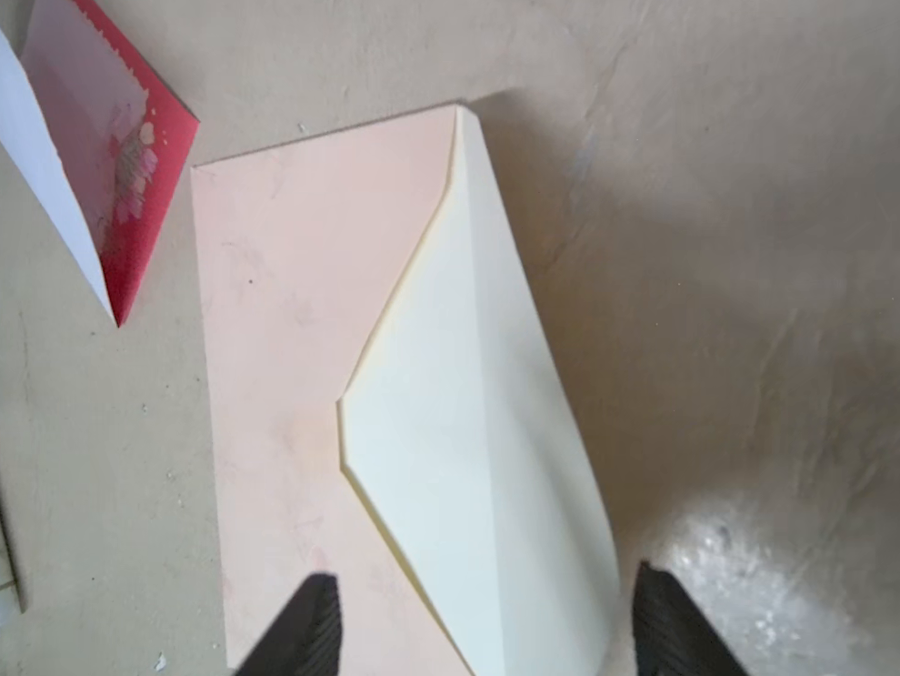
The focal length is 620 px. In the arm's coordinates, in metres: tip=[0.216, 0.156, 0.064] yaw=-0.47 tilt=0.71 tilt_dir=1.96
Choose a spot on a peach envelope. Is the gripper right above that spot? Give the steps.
Peach envelope: at (286, 341)
Spot straight below the gripper: (606, 498)
Gap right in the image ~ -0.102 m
Gap up in the image ~ 0.026 m
Image right, in the arm's axes = (cos(yaw), sin(yaw)) = (cos(-0.47), sin(-0.47)) = (0.892, -0.453)
Image up, in the arm's axes = (-sin(yaw), cos(yaw)) = (0.453, 0.892)
Move = gap right * image right + gap up * image up = -0.102 * (0.892, -0.453) + 0.026 * (0.453, 0.892) = (-0.079, 0.069) m
Goal = tip + move = (0.216, 0.156) + (-0.079, 0.069) = (0.137, 0.225) m
Distance to move = sqrt((-0.079)**2 + 0.069**2) = 0.105 m
Lined up (within 0.02 m)? 0.105 >= 0.02, so no
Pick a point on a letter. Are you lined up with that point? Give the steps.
Letter: at (68, 105)
Spot straight below the gripper: (606, 498)
Gap right in the image ~ -0.227 m
Gap up in the image ~ 0.105 m
Image right, in the arm's axes = (cos(yaw), sin(yaw)) = (cos(-0.47), sin(-0.47)) = (0.892, -0.453)
Image up, in the arm's axes = (-sin(yaw), cos(yaw)) = (0.453, 0.892)
Move = gap right * image right + gap up * image up = -0.227 * (0.892, -0.453) + 0.105 * (0.453, 0.892) = (-0.155, 0.196) m
Goal = tip + move = (0.216, 0.156) + (-0.155, 0.196) = (0.061, 0.352) m
Distance to move = sqrt((-0.155)**2 + 0.196**2) = 0.250 m
Lined up (within 0.02 m)? 0.250 >= 0.02, so no
